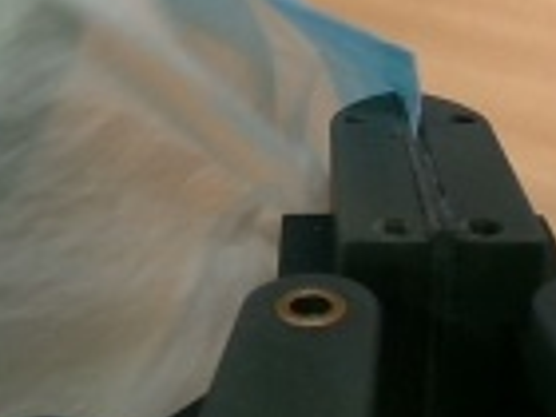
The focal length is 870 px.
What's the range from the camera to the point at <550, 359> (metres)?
0.068 metres from the camera.
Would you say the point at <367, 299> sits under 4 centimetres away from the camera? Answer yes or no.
no
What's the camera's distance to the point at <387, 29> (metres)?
Roughly 0.407 metres.
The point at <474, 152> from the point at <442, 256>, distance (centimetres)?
Approximately 2.1 centimetres.
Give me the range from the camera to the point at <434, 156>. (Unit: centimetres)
That's 9.5 centimetres.
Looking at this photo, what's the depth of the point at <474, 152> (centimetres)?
Maybe 9.6 centimetres.
